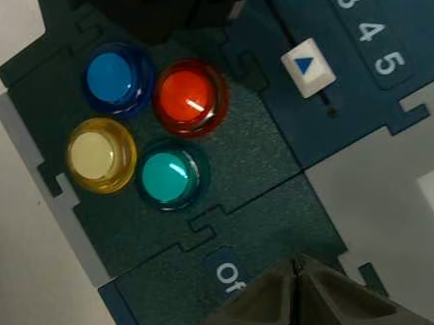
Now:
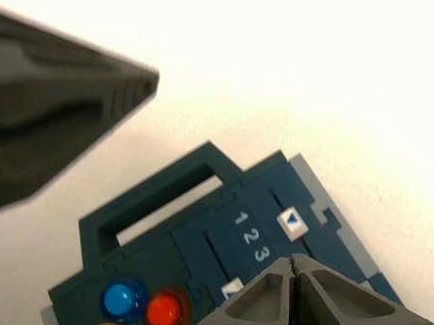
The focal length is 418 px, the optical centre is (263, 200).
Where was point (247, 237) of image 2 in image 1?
out of view
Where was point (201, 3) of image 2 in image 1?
out of view
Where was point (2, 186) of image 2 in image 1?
moved
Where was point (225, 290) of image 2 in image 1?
[288, 58]
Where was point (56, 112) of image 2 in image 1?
moved
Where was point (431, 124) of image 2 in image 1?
out of view
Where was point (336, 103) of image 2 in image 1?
out of view
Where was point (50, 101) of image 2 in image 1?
moved
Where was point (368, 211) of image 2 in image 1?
out of view
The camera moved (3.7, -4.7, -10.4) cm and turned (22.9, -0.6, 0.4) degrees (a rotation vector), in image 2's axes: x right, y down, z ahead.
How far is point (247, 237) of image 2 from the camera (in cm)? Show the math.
In image 1: out of view, so can't triangulate
Depth ≈ 29.0 cm
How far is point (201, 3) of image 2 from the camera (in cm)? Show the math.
In image 1: out of view, so can't triangulate
Depth ≈ 47.1 cm
